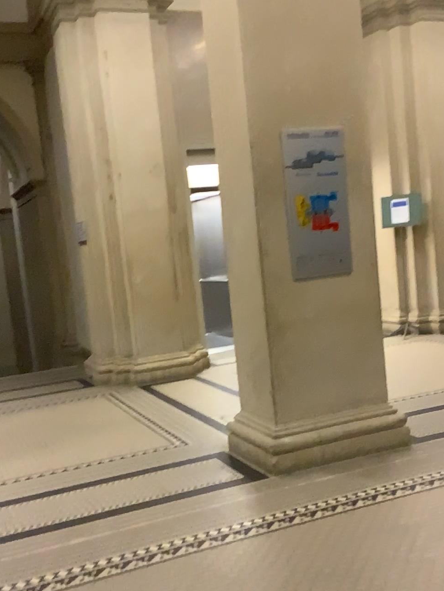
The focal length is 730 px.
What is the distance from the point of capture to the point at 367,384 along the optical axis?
4738mm

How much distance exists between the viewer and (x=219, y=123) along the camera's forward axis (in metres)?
4.51

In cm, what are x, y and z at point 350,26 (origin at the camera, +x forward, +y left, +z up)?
(462, -80, 168)

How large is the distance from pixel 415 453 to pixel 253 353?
119 cm

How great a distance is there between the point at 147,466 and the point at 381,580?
210 cm

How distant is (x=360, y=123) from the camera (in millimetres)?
4681

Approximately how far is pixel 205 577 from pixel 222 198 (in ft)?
7.98

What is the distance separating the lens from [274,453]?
177 inches

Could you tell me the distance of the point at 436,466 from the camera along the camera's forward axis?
14.0 feet

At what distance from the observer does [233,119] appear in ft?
14.7

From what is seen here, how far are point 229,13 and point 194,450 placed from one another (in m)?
2.77

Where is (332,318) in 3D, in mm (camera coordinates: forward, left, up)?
(4616, -702, -150)

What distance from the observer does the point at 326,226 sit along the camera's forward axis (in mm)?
4579

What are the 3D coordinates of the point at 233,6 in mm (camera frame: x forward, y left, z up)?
(4327, -65, 1698)

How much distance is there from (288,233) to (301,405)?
3.52 feet

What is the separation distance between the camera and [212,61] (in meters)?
4.45

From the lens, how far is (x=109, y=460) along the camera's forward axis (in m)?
4.89
